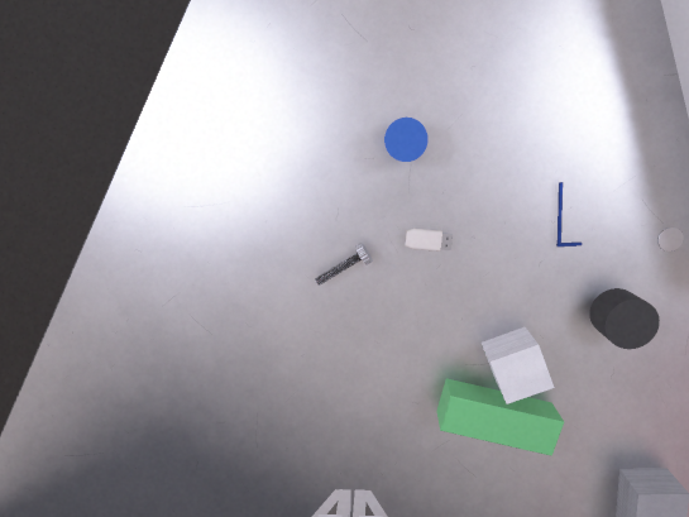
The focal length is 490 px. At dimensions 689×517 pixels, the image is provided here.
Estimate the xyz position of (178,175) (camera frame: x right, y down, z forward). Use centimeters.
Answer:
(-14.1, -7.2, 42.8)

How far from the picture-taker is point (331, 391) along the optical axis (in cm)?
45.9

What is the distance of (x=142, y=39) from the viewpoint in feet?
4.177

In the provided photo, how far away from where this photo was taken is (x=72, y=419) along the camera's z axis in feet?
1.609

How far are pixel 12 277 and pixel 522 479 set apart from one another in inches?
59.32

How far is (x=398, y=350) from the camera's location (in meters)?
0.444

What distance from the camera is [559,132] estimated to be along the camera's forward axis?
0.391 metres

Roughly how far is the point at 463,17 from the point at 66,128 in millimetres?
1279

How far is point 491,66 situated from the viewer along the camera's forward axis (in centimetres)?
38.5

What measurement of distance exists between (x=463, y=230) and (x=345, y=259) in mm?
105

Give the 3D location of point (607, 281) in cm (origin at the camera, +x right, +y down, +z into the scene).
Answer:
(23.0, 2.0, 41.3)

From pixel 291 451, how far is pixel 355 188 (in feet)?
0.865

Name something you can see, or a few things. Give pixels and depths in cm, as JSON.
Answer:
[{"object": "block", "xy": [498, 417], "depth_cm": 41.2}, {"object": "plug", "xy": [427, 239], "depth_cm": 41.1}, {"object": "cylinder", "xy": [406, 139], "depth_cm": 36.4}, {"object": "cube", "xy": [517, 364], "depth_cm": 39.4}, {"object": "bolt", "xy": [347, 264], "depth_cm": 41.9}, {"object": "hex key", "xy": [560, 220], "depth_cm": 40.3}]

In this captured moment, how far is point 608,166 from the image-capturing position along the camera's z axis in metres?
0.393

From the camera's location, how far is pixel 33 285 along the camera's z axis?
1.449m
